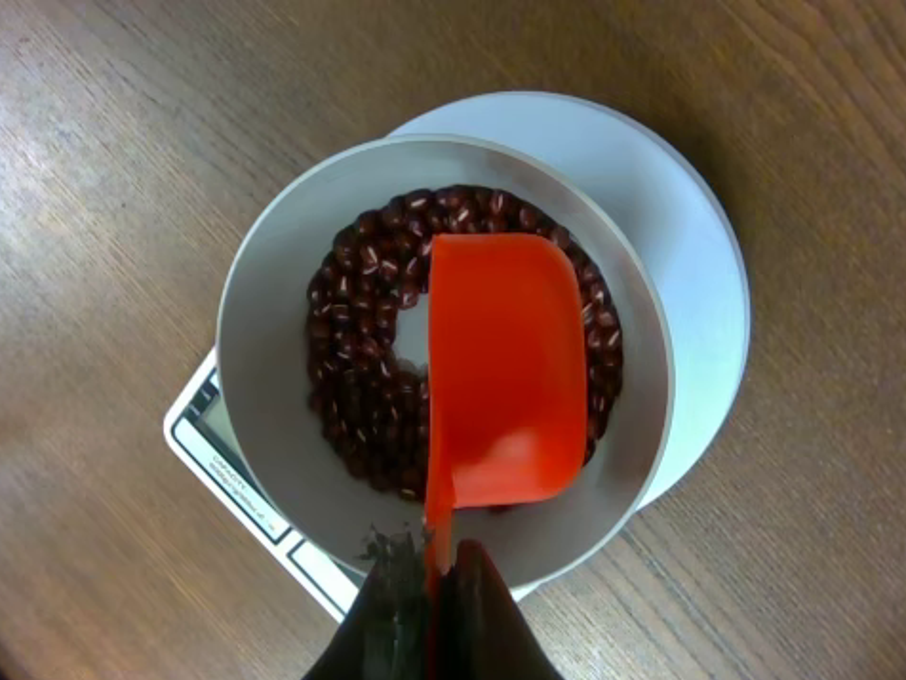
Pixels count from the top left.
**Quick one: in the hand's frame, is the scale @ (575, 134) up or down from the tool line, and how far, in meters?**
up 0.051 m

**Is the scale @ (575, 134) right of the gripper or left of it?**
right

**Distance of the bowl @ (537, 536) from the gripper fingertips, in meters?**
about 0.085 m

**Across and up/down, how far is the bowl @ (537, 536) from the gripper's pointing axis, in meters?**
right 0.025 m, down 0.050 m

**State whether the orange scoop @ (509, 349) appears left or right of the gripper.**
right

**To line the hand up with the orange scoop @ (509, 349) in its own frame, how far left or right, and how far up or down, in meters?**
right 0.012 m, up 0.023 m

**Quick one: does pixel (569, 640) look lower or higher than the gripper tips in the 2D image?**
lower

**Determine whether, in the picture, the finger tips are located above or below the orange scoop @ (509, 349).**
below

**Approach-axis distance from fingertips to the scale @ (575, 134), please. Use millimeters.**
about 118 mm

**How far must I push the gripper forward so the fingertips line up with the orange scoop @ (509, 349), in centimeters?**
about 3.1 cm

